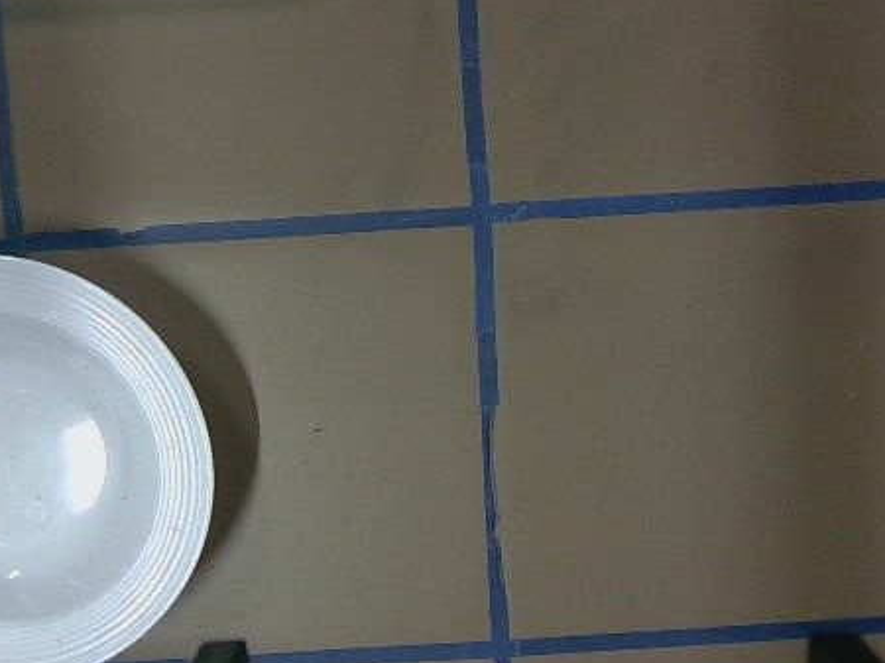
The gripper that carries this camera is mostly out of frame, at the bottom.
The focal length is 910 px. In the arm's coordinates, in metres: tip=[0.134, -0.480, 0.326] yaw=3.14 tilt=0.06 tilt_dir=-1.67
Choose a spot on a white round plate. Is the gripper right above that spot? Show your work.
White round plate: at (20, 475)
Going straight down, the gripper lands at: (475, 402)
Offset right in the picture: about -0.247 m
Offset up in the picture: about -0.033 m
Picture right, in the arm's axes = (cos(yaw), sin(yaw)) = (cos(3.14), sin(3.14)) = (-1.000, 0.002)
Picture up, in the arm's axes = (-sin(yaw), cos(yaw)) = (-0.002, -1.000)
Move = offset right * picture right + offset up * picture up = -0.247 * (-1.000, 0.002) + (-0.033) * (-0.002, -1.000) = (0.247, 0.033) m
Goal = tip + move = (0.134, -0.480) + (0.247, 0.033) = (0.381, -0.447) m
Distance to move = sqrt(0.247^2 + 0.033^2) = 0.249 m
Lined up (within 0.02 m)? 0.249 >= 0.02, so no
